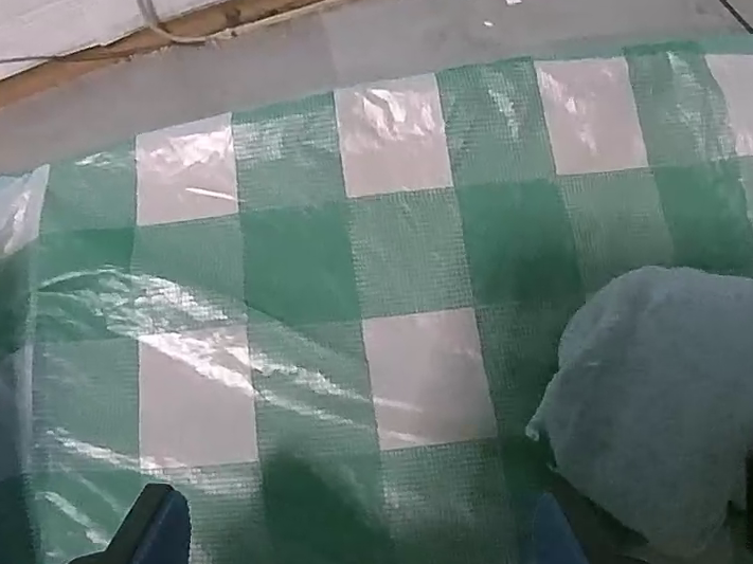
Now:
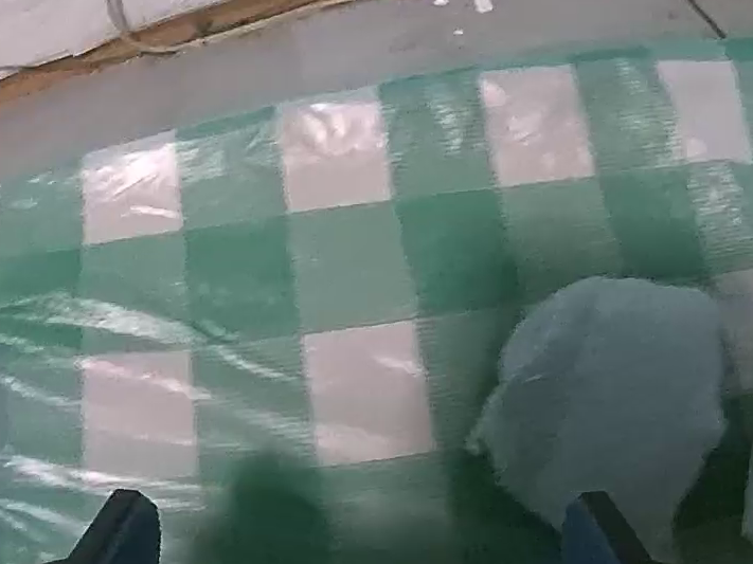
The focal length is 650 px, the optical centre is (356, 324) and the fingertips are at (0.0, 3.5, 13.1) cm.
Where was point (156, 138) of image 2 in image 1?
[210, 120]
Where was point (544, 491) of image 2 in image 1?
[601, 477]
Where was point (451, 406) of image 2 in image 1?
[511, 392]
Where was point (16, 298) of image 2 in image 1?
[67, 274]
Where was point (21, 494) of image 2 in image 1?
[74, 477]
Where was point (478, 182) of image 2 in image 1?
[537, 171]
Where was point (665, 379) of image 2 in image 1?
[717, 366]
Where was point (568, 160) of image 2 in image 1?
[623, 151]
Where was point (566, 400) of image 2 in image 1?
[621, 386]
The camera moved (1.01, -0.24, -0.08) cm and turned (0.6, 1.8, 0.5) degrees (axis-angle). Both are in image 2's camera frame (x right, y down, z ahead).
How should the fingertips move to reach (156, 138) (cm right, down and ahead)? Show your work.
Same point in image 1: (210, 120)
Lens distortion: too large to triangulate
Depth by eye ≈ 17.8 cm
Right of the camera ≈ -5.8 cm
Down from the camera ≈ -5.5 cm
From the fingertips = (right, down, depth) − fingertips = (-5.8, -5.5, 17.8) − (0.0, 3.5, 13.1) = (-5.8, -9.0, 4.7) cm
Would the fingertips close on that exact spot? no
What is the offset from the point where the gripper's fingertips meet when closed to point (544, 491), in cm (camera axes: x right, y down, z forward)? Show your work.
Same point in image 1: (601, 477)
Lens distortion: too large to triangulate
Depth by eye ≈ 14.0 cm
Right of the camera ≈ 4.3 cm
Down from the camera ≈ 3.8 cm
From the fingertips = (right, down, depth) − fingertips = (4.3, 3.8, 14.0) − (0.0, 3.5, 13.1) = (4.3, 0.3, 0.9) cm
Would the fingertips close on that exact spot? maybe
